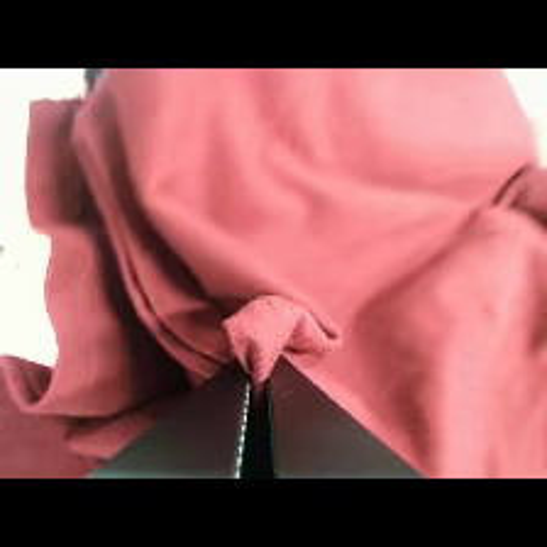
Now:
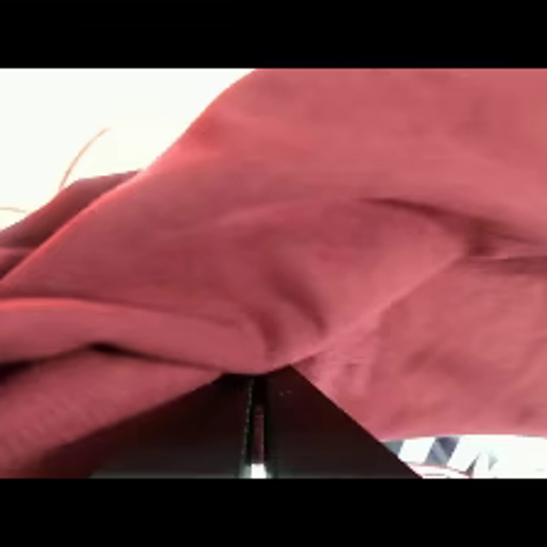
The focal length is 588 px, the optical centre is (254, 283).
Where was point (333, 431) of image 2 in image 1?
on the gripper
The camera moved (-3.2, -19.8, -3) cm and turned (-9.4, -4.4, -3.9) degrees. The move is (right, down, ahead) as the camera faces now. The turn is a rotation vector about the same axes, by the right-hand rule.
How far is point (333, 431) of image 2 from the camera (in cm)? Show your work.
In image 1: it moves with the camera, so can't triangulate
Estimated depth ≈ 12.0 cm
